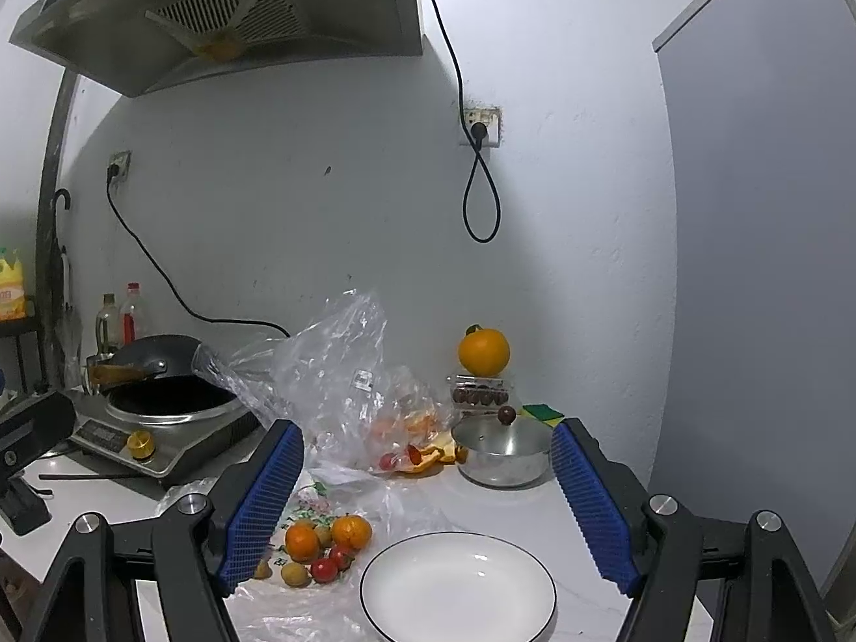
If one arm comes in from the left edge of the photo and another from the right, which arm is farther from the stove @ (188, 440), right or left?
right
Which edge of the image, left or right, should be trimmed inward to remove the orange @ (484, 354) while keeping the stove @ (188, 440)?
right
